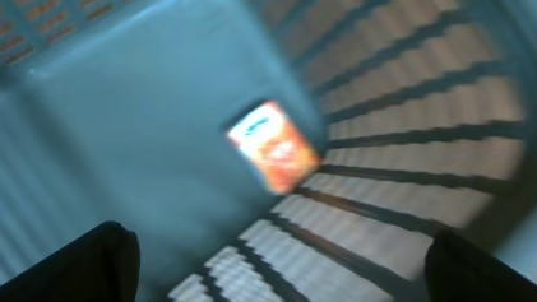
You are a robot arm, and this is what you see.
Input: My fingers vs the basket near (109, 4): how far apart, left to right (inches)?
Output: 5.7 inches left
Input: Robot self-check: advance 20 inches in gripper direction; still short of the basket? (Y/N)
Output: N
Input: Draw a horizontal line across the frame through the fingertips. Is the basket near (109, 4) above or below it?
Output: above
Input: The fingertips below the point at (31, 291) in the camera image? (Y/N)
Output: N
